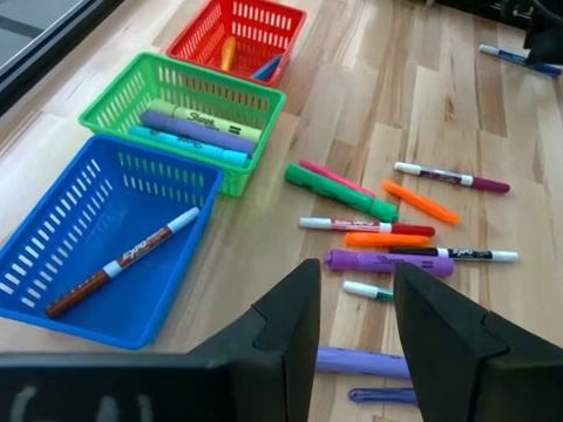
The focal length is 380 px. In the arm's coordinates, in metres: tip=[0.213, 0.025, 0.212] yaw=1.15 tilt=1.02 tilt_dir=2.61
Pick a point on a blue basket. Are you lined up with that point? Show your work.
Blue basket: at (128, 186)
Where the gripper would land if it went straight down: (292, 418)
Offset right in the picture ≈ -0.164 m
Offset up in the picture ≈ 0.181 m
Picture right, in the arm's axes = (cos(yaw), sin(yaw)) = (cos(1.15), sin(1.15)) = (0.408, 0.913)
Picture up, in the arm's axes = (-sin(yaw), cos(yaw)) = (-0.913, 0.408)
Move = offset right × picture right + offset up × picture up = -0.164 × (0.408, 0.913) + 0.181 × (-0.913, 0.408) = (-0.232, -0.076) m
Target = tip + move = (0.213, 0.025) + (-0.232, -0.076) = (-0.019, -0.051) m
Distance to move = √((-0.232)² + (-0.076)²) = 0.244 m
Lined up (within 0.02 m)? 0.244 ≥ 0.02, so no
